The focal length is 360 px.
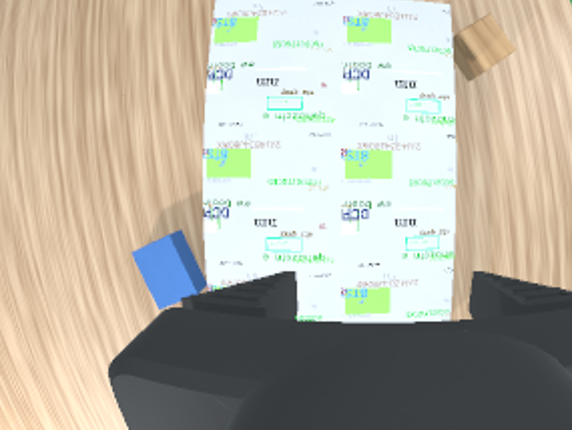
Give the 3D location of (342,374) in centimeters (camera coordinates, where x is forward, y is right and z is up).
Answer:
(4.3, 0.6, -2.0)

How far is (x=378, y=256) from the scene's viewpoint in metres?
0.209

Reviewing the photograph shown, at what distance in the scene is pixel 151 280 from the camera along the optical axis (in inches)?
9.26

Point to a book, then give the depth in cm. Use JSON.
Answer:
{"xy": [334, 153], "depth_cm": 20.4}

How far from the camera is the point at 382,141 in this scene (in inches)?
7.90

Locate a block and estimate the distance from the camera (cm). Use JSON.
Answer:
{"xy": [169, 270], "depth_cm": 23.3}

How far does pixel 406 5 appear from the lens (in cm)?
18.9

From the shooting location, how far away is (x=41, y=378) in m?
0.289

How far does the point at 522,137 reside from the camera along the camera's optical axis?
218mm

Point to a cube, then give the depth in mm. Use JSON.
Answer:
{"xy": [480, 47], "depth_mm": 186}

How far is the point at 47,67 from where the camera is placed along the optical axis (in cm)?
25.2

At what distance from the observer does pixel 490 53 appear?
186 mm
